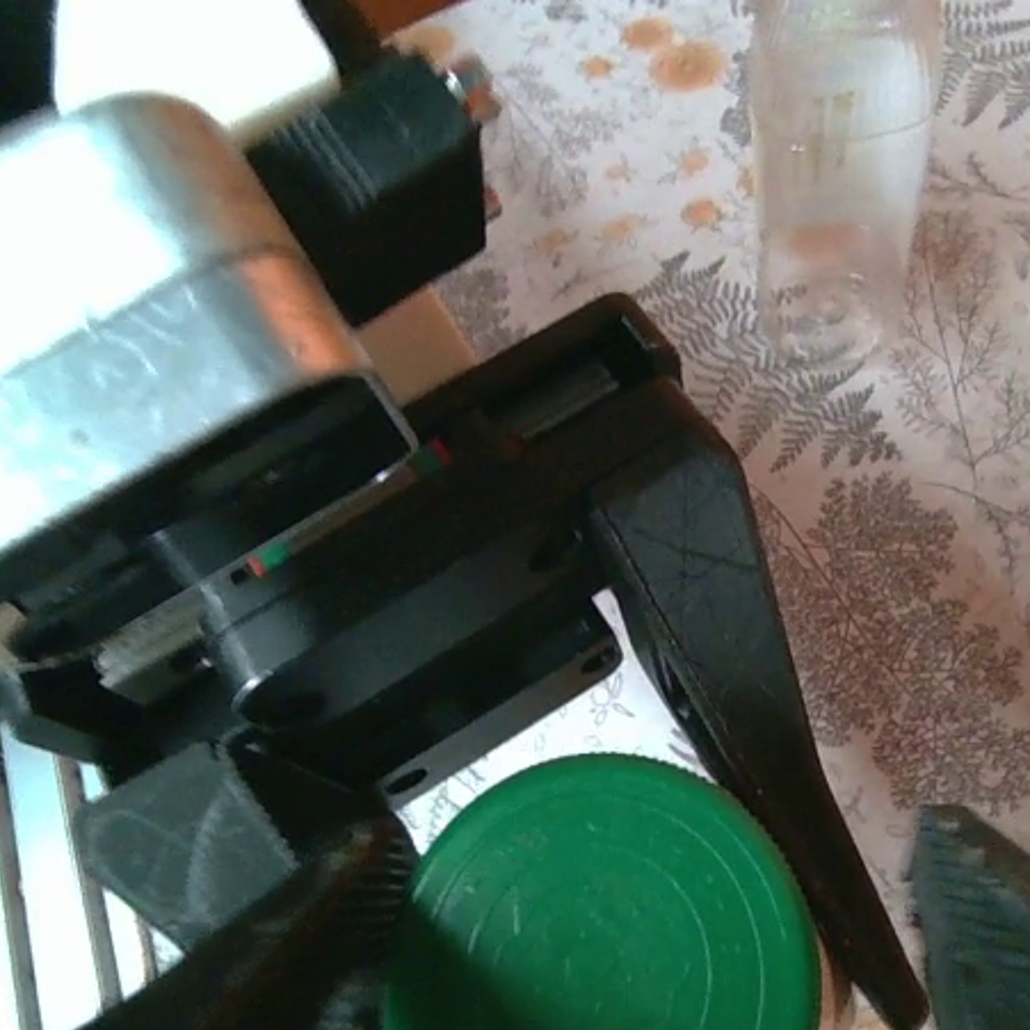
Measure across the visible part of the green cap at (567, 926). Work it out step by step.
Real span: about 3.8 cm
Opposite edges: (400, 926), (811, 926)
Span in pixels = 811 - 400 = 411 px
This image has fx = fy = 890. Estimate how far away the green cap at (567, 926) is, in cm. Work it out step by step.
Depth = focal length * real span / span in pixels = 890 * 3.8 / 411 = 8.2 cm
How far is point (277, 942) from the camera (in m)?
0.07
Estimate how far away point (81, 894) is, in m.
0.33
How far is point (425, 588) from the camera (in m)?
0.11
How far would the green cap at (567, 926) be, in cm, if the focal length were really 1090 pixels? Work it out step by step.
Depth = focal length * real span / span in pixels = 1090 * 3.8 / 411 = 10.1 cm
